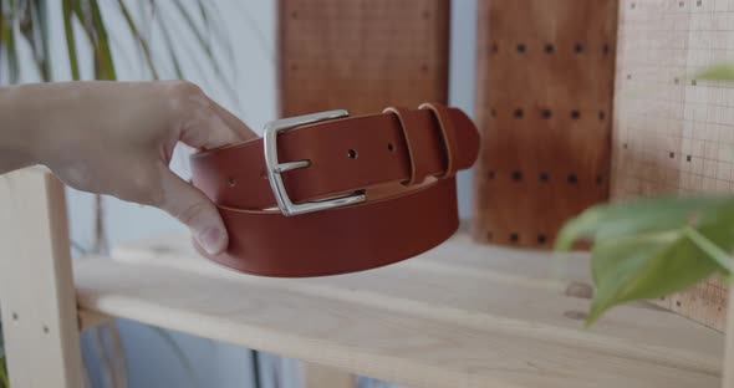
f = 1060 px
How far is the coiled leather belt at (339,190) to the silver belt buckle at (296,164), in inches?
~1.0 inches

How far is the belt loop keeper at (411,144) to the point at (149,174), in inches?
~5.6 inches

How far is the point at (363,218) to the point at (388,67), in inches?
~7.1 inches

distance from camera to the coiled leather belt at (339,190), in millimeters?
The camera is 561 millimeters from the coiled leather belt at (339,190).

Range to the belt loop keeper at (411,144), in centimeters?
Its depth is about 58.2 centimeters.

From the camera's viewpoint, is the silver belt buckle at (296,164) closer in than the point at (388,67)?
yep

